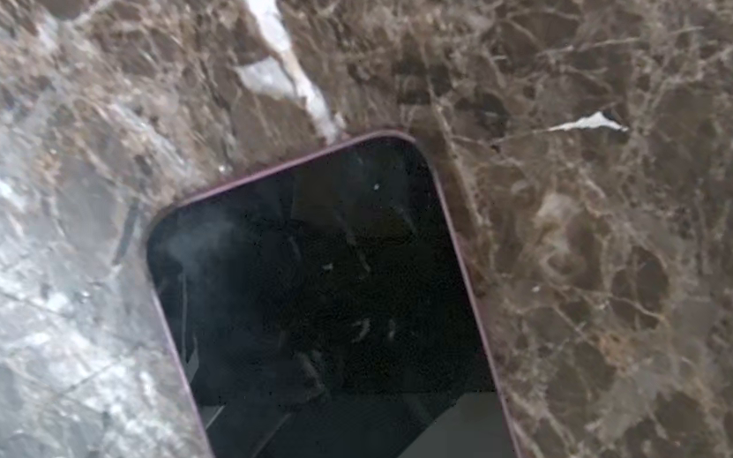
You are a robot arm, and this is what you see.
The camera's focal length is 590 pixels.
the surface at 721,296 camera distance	5.9 inches
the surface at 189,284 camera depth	5.8 inches
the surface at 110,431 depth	6.1 inches
